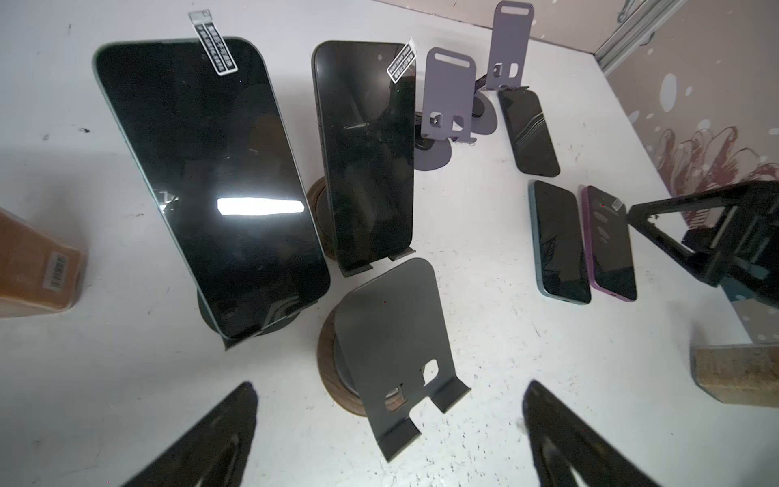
what sideways move puts the gripper in line with the phone located at 558,247, in centimetres? Roughly 21.2 cm to the right for the phone located at 558,247.
Would the hand remain short of the phone located at 558,247 following a 60 cm forward move along its axis? no
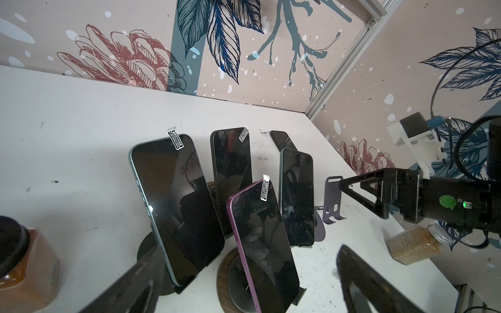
what sideways move puts the gripper in line with the purple-edged phone located at 254,215, in centimetres? Roughly 0.8 cm to the right for the purple-edged phone located at 254,215.
Would the hand remain short of the purple-edged phone located at 254,215 following a 20 cm forward move along its axis? no
